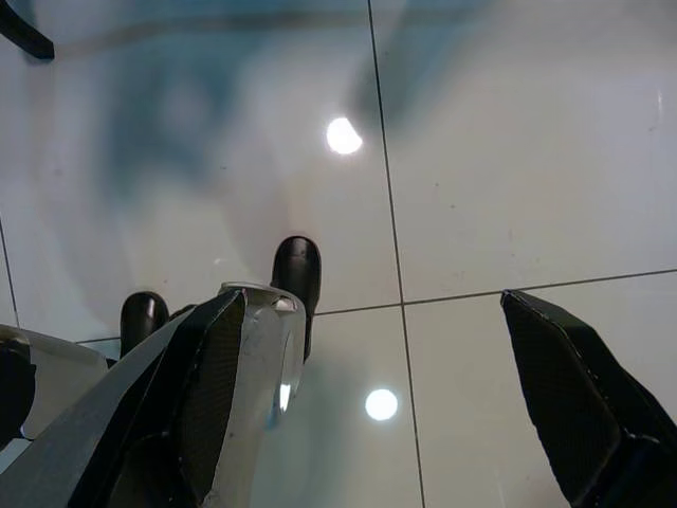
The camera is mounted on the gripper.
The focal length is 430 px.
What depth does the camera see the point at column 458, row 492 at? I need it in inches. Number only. 25.6
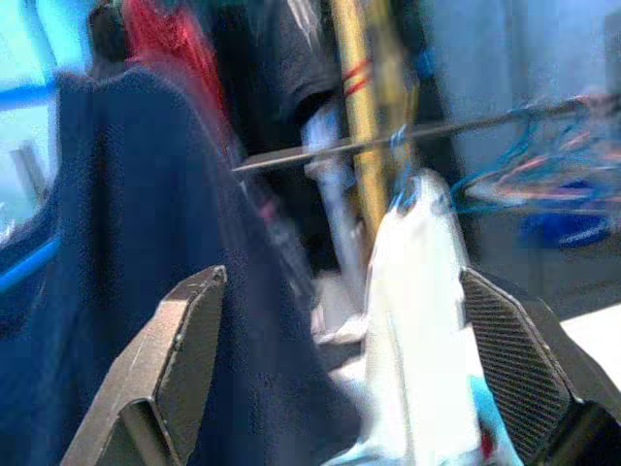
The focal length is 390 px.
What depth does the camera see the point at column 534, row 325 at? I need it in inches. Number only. 3.2
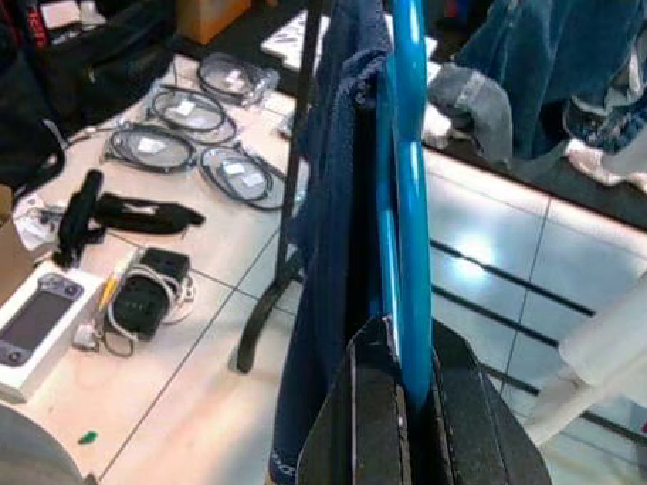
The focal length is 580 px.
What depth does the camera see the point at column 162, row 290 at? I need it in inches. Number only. 38.5
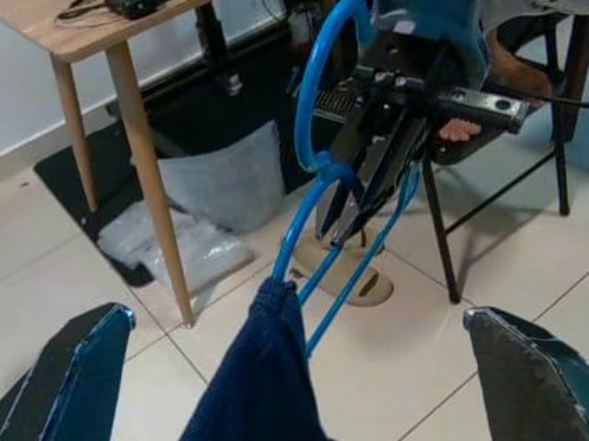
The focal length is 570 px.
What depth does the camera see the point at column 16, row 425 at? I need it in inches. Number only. 2.8
